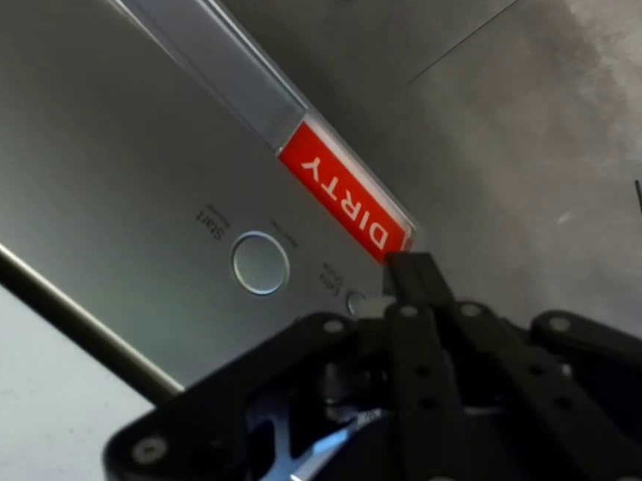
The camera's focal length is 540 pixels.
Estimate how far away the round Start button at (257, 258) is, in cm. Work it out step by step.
Real span ≈ 2.2 cm
Edge pixels: (245, 233), (274, 292)
Apparent span = √((274 − 245)² + (292 − 233)²) = 66 px
Depth = focal length × real span / apparent span = 540 × 2.2 / 66 = 18.0 cm
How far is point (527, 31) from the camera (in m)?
0.784
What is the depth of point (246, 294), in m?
0.177
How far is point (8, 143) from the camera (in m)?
0.149
